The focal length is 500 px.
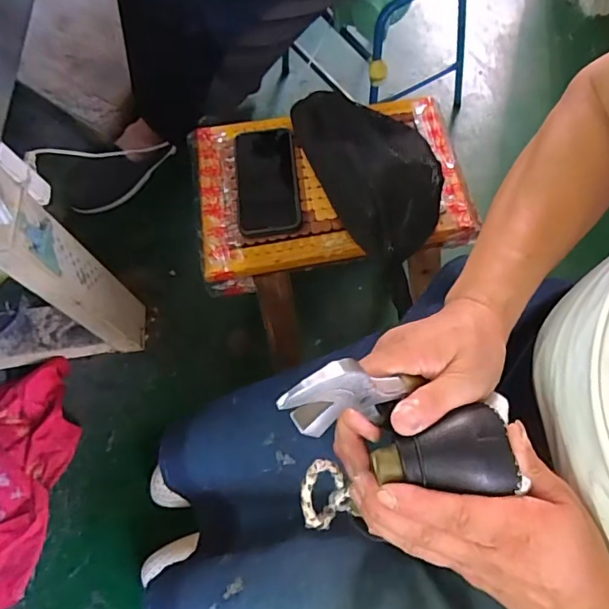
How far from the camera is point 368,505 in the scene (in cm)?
29.3

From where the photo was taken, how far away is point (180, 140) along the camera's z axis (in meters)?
1.203

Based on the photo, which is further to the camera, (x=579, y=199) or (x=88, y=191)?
(x=88, y=191)

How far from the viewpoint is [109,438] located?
3.528 ft

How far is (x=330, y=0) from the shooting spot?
2.900 feet

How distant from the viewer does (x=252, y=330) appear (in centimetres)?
120.3

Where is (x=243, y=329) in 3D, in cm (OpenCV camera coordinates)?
(-13.0, 5.4, 120.7)

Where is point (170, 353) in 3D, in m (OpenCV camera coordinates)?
(-0.277, 0.103, 1.157)

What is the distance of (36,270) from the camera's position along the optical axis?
77.7 centimetres

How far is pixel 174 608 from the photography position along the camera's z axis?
0.468 m

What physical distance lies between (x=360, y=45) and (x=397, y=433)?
3.866ft

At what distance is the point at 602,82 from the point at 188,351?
0.975 meters

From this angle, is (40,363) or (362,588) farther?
(40,363)

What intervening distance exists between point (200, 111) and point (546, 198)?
0.897m

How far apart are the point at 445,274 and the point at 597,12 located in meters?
1.420

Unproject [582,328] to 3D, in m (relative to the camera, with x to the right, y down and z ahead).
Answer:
(0.193, 0.016, 0.320)

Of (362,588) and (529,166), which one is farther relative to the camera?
(362,588)

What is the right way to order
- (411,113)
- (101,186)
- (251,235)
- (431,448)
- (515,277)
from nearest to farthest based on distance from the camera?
(431,448), (515,277), (251,235), (411,113), (101,186)

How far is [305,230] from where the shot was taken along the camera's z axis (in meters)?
0.641

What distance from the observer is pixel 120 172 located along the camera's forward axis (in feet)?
4.187

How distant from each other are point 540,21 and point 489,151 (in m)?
0.585

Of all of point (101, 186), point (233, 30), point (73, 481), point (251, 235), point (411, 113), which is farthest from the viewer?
point (101, 186)

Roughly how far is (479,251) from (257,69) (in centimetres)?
80.5
